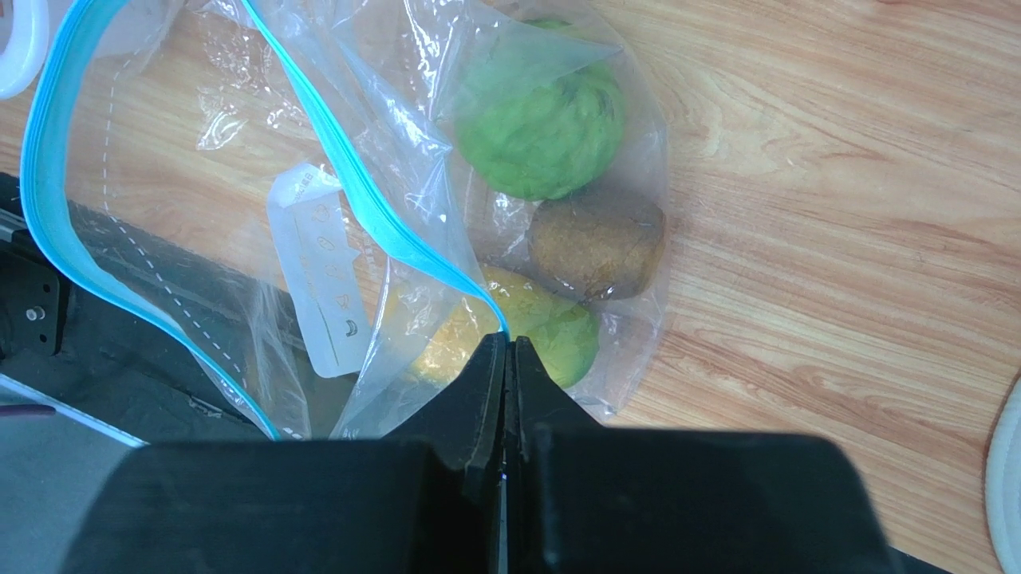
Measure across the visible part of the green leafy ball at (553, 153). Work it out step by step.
Actual size ≈ 5.4 cm
Opposite edges: (529, 92), (569, 192)
Apparent size = √((569 - 529)² + (192 - 92)²) = 108 px
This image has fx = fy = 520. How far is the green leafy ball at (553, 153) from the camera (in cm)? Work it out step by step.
Distance = focal length × actual size / apparent size = 520 × 5.4 / 108 = 26.0 cm
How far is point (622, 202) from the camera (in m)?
0.274
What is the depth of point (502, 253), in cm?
29.1
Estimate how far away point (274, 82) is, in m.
0.298
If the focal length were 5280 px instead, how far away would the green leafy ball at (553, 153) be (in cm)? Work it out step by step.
Distance = focal length × actual size / apparent size = 5280 × 5.4 / 108 = 264.0 cm
